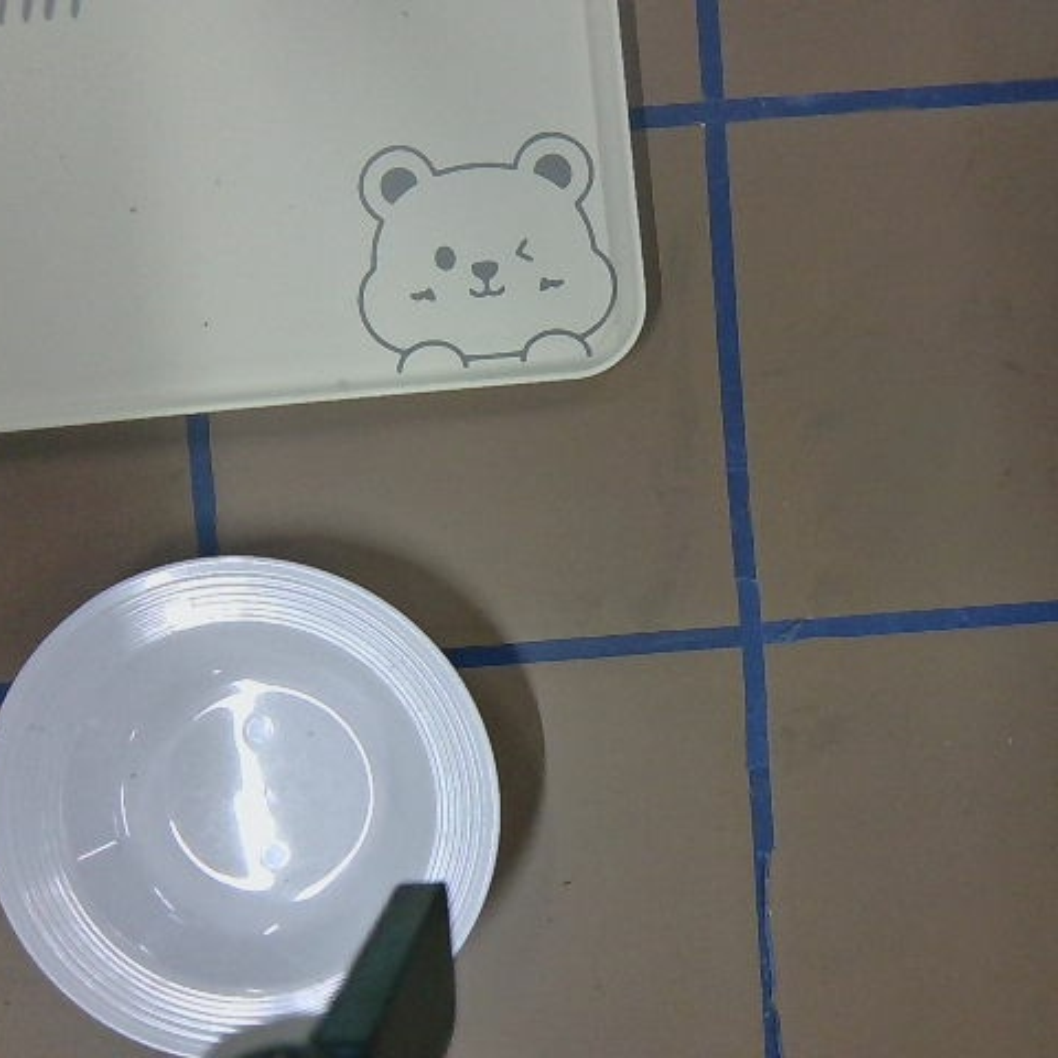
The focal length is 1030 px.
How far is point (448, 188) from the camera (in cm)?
46.1
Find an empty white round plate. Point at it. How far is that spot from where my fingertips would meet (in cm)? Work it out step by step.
Where the fingertips would meet: at (756, 898), depth ~ 16.0 cm
Empty white round plate: at (236, 807), depth ~ 47.0 cm
Ahead = object depth - fingertip depth = 47.0 - 16.0 = 31.0 cm
Right of the fingertips ~ -21.6 cm
Down from the fingertips ~ 7.0 cm
Distance = sqrt(ahead**2 + right**2 + down**2) = sqrt(31.0**2 + (-21.6)**2 + 7.0**2) = 38.4 cm
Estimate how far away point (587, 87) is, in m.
0.460
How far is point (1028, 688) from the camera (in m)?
0.480
